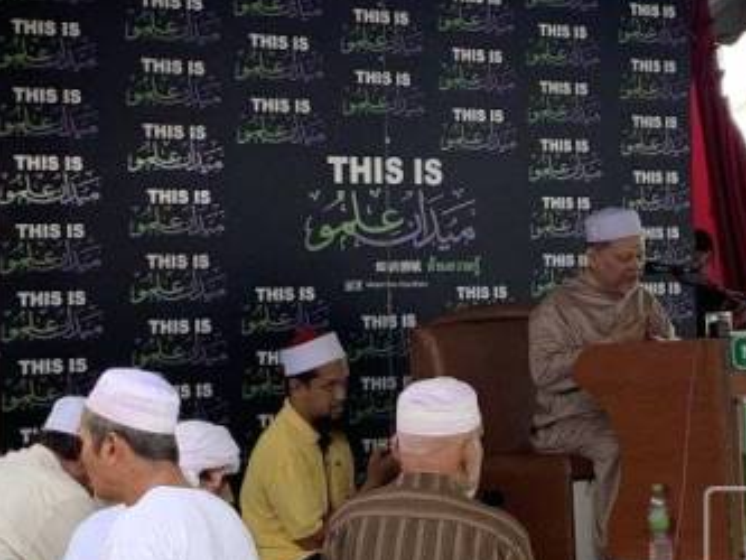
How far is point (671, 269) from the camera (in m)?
8.242
